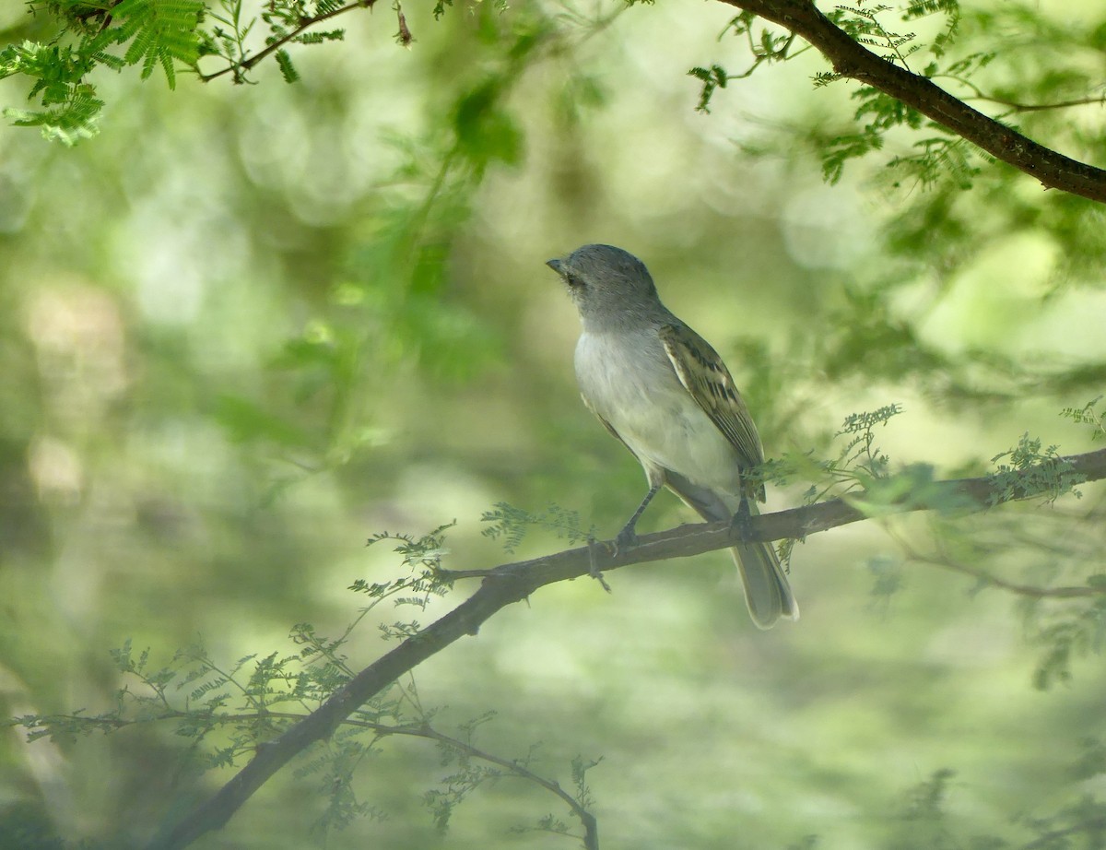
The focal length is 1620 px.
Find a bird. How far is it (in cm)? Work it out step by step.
Position in the image: (669, 407)
Opposite edges: (580, 248), (785, 617)
Size in the image = √((785 − 580)² + (617 − 248)²) = 422 px
Actual size ≈ 13.2 cm
Distance = focal length × actual size ÷ size in the image = 1620 × 13.2 ÷ 422 = 50.7 cm
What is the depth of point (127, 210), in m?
0.623
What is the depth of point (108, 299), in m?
0.636
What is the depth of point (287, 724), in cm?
39.2
